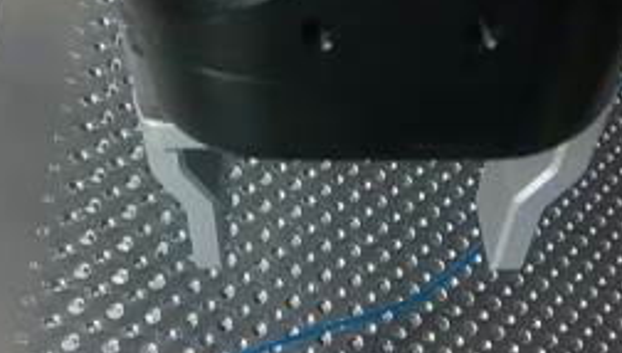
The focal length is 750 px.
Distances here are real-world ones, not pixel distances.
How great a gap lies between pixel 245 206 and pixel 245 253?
0.032 m

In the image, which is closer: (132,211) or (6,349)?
(6,349)

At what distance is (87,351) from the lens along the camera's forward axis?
1.239 feet

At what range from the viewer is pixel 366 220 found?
18.96 inches

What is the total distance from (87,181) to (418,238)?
21.1cm

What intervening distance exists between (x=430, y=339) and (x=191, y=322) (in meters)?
0.151

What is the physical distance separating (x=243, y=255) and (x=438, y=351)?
134 mm

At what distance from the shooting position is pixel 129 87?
18.38 inches

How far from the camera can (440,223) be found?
19.80 inches

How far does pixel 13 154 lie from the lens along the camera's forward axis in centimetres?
41.7

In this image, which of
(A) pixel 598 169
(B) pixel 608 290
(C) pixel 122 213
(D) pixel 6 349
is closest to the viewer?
(D) pixel 6 349

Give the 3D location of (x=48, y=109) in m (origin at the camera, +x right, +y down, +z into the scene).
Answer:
(-0.153, -0.039, 0.439)

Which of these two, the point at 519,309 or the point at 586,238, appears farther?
the point at 586,238

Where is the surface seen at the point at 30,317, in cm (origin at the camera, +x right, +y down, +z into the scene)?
(-14.2, 7.2, 37.6)

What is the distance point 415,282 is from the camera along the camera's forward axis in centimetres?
47.2

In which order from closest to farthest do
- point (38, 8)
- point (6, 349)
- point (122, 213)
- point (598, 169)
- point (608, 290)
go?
1. point (6, 349)
2. point (122, 213)
3. point (38, 8)
4. point (608, 290)
5. point (598, 169)

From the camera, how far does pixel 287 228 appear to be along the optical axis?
45.7 centimetres

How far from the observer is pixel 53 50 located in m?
0.460

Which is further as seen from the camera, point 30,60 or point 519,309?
point 519,309

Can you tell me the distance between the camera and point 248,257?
437 millimetres

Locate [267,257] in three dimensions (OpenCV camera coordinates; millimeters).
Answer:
(-26, 48, 442)

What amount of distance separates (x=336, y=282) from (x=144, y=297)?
116 millimetres

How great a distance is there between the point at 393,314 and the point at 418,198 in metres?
0.090
